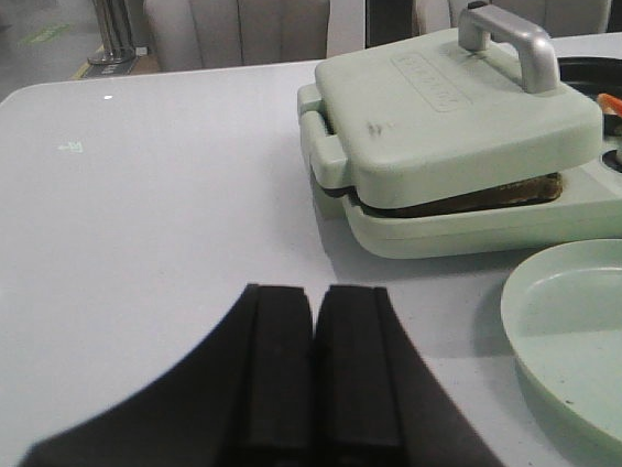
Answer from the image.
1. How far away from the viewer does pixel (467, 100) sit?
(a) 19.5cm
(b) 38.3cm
(b) 38.3cm
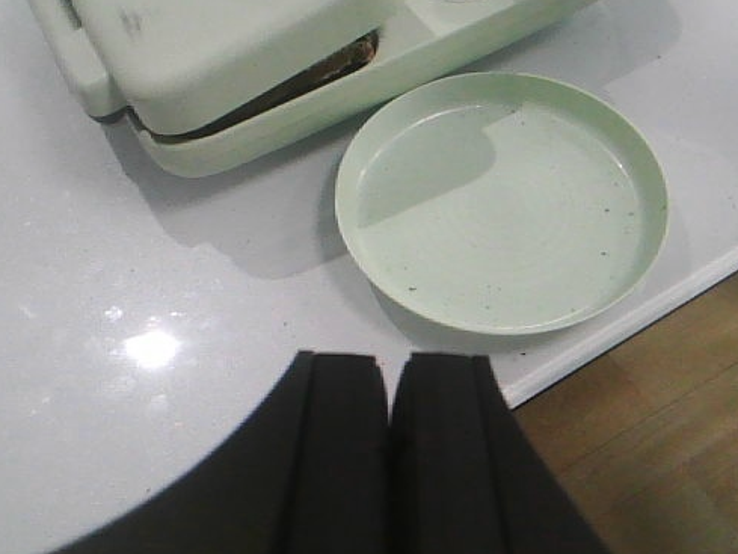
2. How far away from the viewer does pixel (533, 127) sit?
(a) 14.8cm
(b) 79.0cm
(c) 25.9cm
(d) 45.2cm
(d) 45.2cm
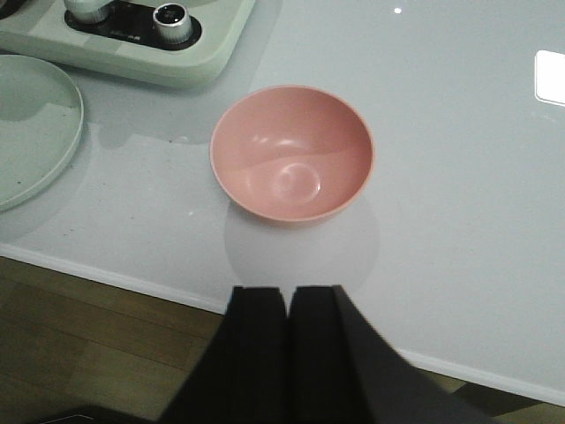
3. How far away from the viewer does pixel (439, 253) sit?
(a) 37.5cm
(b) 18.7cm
(a) 37.5cm
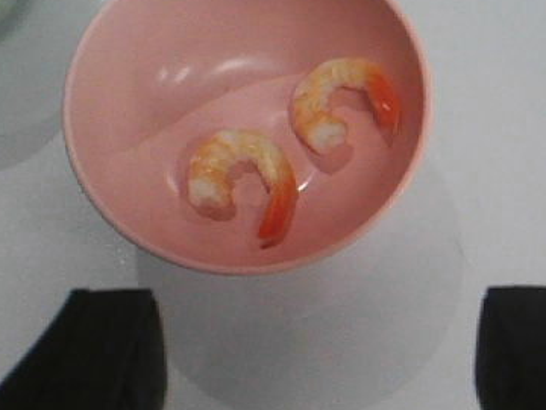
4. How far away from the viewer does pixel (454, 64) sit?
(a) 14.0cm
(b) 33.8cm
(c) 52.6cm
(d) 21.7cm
(b) 33.8cm
